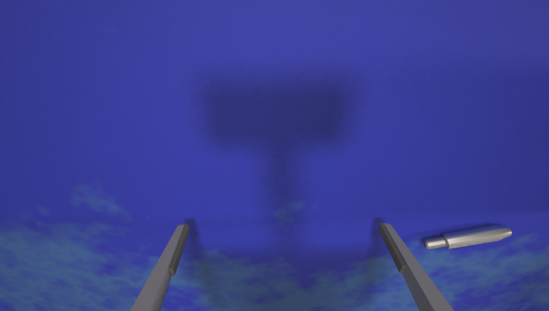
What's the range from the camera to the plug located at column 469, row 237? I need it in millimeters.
Around 137 mm.

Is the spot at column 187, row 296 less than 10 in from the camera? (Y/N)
Y.

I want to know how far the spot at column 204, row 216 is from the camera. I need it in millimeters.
Around 133 mm.

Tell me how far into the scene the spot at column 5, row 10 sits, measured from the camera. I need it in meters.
Around 0.080 m.

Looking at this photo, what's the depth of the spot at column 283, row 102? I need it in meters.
Around 0.099 m.

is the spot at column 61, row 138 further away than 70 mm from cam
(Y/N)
Y.

